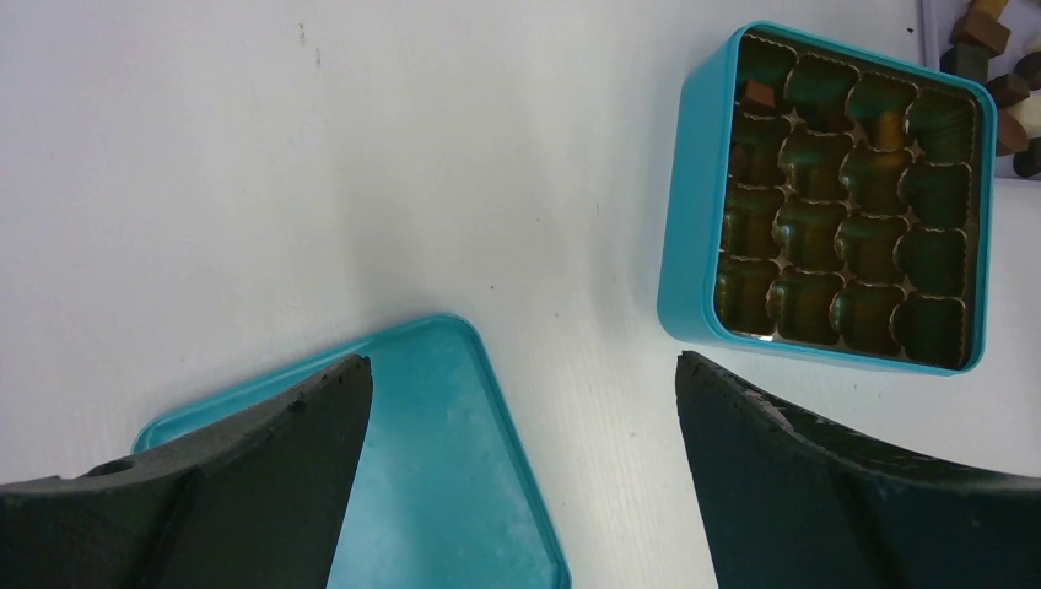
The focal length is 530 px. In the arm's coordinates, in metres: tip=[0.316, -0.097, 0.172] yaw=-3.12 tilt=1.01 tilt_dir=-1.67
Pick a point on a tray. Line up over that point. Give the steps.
Tray: at (446, 522)
Going straight down, the gripper lands at: (475, 360)
Error right in the picture ≈ -0.016 m
Error up in the picture ≈ -0.090 m
Picture right, in the arm's axes = (cos(yaw), sin(yaw)) = (cos(-3.12), sin(-3.12)) = (-1.000, -0.022)
Picture up, in the arm's axes = (-sin(yaw), cos(yaw)) = (0.022, -1.000)
Move = error right * picture right + error up * picture up = -0.016 * (-1.000, -0.022) + (-0.090) * (0.022, -1.000) = (0.014, 0.090) m
Target = tip + move = (0.316, -0.097) + (0.014, 0.090) = (0.330, -0.007) m
Distance to move = sqrt(0.014^2 + 0.090^2) = 0.091 m
Lined up already (within 0.02 m)? 0.091 >= 0.02, so no
